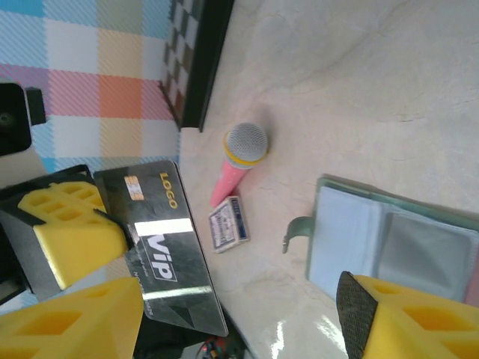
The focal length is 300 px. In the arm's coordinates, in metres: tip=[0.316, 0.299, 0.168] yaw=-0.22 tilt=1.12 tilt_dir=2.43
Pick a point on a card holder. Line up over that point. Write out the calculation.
Card holder: at (389, 239)
Spot straight below the gripper: (470, 237)
Offset right in the picture ≈ -0.048 m
Offset up in the picture ≈ -0.011 m
Picture right, in the arm's axes = (cos(yaw), sin(yaw)) = (cos(-0.22), sin(-0.22)) = (0.976, -0.218)
Picture up, in the arm's axes = (-sin(yaw), cos(yaw)) = (0.218, 0.976)
Move = offset right × picture right + offset up × picture up = -0.048 × (0.976, -0.218) + (-0.011) × (0.218, 0.976) = (-0.049, 0.000) m
New position = tip + move = (0.316, 0.299) + (-0.049, 0.000) = (0.267, 0.299) m
Distance to move = √((-0.049)² + 0.000²) = 0.049 m
Lined up to begin with (within 0.02 m)? 0.049 ≥ 0.02, so no
